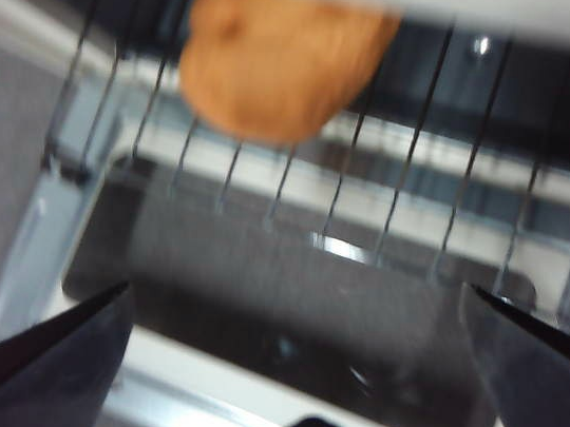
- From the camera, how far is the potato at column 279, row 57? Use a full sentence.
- From where the picture was taken, the potato at column 279, row 57 is about 13.8 centimetres away.
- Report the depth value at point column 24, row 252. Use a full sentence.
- From where the picture was taken, point column 24, row 252 is about 28.7 centimetres away.
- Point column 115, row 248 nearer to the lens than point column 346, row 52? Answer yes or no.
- No
